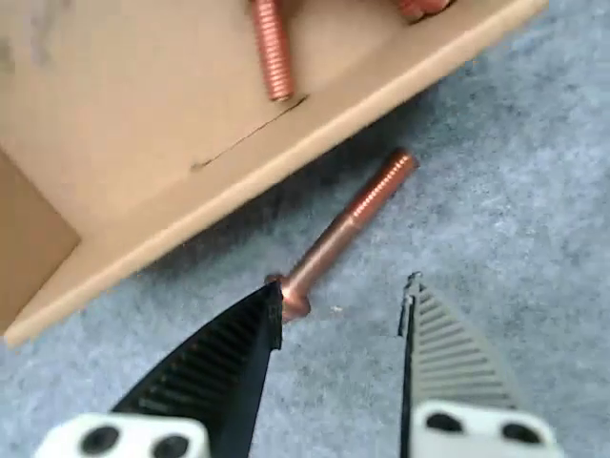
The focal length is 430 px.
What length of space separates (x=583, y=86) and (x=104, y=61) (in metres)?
0.146

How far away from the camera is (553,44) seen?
0.127 m

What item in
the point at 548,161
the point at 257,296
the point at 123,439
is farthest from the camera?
the point at 548,161

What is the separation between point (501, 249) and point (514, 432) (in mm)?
96

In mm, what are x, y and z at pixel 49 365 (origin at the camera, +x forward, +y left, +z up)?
(190, 113, -60)

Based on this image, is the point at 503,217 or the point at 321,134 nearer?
the point at 321,134

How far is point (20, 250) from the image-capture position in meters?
0.134

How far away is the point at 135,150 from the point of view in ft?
0.471

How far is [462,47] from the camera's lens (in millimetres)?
83

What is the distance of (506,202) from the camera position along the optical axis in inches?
5.85

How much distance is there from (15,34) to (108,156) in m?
0.043

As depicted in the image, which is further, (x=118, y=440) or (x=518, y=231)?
(x=518, y=231)

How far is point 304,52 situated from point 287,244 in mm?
66

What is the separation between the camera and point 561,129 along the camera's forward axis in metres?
0.137

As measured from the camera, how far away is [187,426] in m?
0.074

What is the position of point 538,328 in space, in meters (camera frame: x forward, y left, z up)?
(0.171, -0.092, -0.040)

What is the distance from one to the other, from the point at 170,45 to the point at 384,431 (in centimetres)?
18.2

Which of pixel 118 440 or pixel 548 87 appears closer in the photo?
pixel 118 440

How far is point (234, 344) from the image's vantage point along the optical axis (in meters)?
0.104

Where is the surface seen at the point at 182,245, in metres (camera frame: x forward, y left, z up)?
(0.161, 0.046, -0.006)

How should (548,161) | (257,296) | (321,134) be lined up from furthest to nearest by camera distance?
(548,161) > (257,296) > (321,134)

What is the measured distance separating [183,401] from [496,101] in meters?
0.122

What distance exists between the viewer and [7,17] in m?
0.127
